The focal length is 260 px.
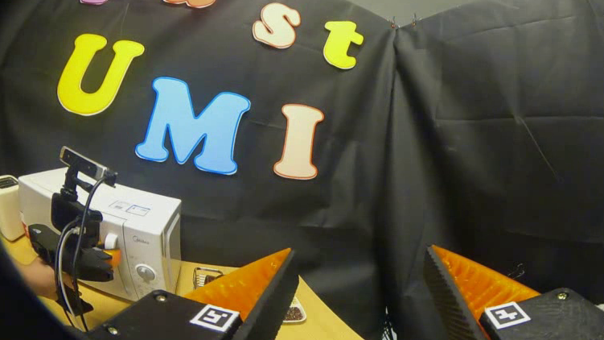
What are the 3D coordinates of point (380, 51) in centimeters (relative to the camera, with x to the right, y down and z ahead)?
(34.4, -62.1, 103.2)

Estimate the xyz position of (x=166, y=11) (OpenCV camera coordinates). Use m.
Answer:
(-0.549, -0.608, 0.680)

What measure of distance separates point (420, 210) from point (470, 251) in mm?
238

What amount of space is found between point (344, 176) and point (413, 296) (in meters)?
0.58

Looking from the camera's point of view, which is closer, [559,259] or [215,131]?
[559,259]

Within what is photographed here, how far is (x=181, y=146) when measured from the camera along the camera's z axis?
77.7 centimetres

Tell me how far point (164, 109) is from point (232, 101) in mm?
242

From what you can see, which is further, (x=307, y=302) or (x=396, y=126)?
(x=396, y=126)

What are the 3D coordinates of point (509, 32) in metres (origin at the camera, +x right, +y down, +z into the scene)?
(0.645, -0.499, 0.513)

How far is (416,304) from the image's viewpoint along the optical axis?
0.73m

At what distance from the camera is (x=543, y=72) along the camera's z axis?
1.416 feet

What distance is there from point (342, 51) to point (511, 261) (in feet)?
3.56

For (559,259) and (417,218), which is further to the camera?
(417,218)

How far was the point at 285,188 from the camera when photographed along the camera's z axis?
92.6 cm

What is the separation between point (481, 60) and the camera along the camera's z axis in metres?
0.62

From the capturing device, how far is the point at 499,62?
0.56 metres

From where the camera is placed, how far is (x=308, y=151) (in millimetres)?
954

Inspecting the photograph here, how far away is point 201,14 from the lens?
0.74m

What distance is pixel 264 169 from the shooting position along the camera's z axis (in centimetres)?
89.5

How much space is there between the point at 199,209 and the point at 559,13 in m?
1.38

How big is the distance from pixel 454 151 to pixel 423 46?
1.799 ft
